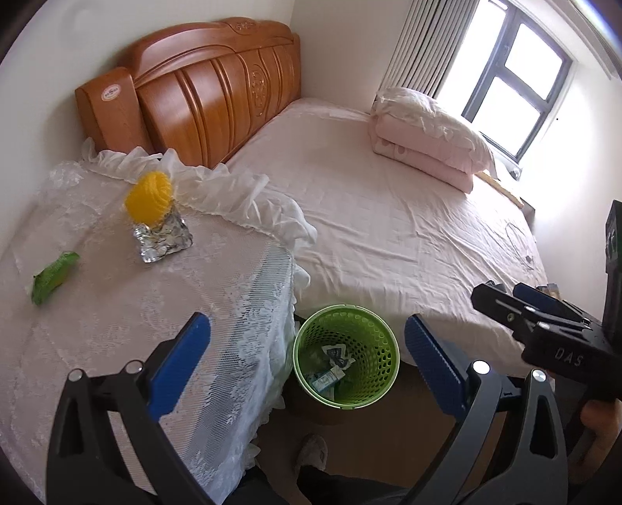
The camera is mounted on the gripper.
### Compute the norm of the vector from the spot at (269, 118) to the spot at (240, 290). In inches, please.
46.2

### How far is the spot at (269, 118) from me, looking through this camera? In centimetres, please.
114.7

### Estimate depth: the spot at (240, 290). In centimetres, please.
27.2

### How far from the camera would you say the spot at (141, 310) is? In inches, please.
9.0

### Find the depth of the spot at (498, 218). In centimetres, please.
115.5

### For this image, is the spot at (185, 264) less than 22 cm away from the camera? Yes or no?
no

